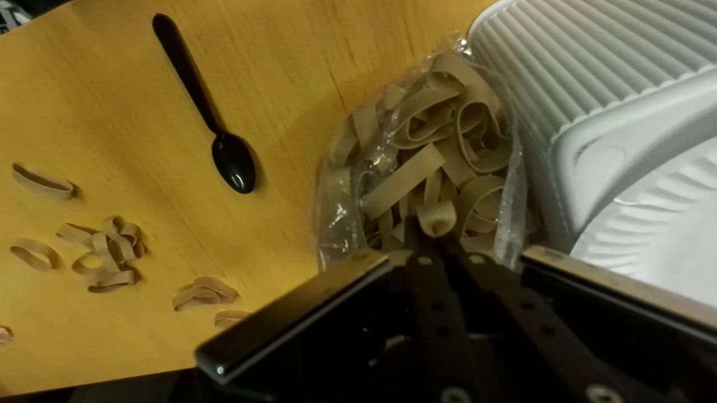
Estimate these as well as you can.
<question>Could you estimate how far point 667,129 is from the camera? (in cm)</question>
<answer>16.0</answer>
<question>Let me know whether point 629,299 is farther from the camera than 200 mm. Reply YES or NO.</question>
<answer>NO.</answer>
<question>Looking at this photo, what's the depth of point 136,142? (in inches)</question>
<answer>15.0</answer>
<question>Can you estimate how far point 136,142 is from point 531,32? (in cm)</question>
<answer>33.9</answer>
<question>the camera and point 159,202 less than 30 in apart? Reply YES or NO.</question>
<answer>YES.</answer>
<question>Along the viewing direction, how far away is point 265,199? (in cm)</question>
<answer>40.7</answer>
